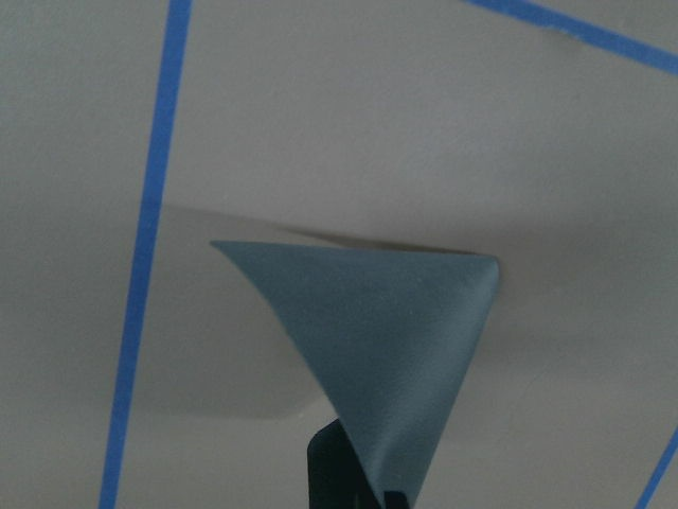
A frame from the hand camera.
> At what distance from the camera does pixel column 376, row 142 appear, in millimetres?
269 millimetres
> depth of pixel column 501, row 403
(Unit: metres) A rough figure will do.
0.34 metres
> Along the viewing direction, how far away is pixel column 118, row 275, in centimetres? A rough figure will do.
27 centimetres
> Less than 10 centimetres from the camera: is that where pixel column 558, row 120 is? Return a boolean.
false
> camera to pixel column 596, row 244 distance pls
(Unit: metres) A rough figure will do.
0.31 metres
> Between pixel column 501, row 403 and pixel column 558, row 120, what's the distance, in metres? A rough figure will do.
0.19 metres
